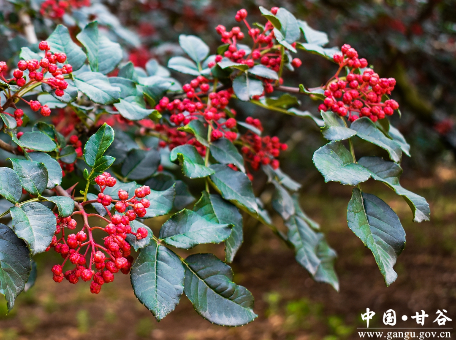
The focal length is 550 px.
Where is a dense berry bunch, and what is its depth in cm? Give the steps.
Location: (110, 245)
Opposite edges: (69, 282), (139, 187)
Span in pixels = √((139 - 69)² + (282 - 187)²) = 118 px
True span ≈ 5.5 cm
Depth = focal length · true span / span in pixels = 550 · 5.5 / 118 = 25.6 cm
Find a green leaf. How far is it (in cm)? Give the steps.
Location: (376, 230)
Opposite edges: (355, 187), (397, 277)
Span in pixels = √((397 - 355)² + (277 - 187)²) = 99 px
True span ≈ 4.8 cm
Depth = focal length · true span / span in pixels = 550 · 4.8 / 99 = 26.7 cm
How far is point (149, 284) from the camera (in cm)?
25.6
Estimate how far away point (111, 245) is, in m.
0.252
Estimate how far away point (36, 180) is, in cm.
25.6
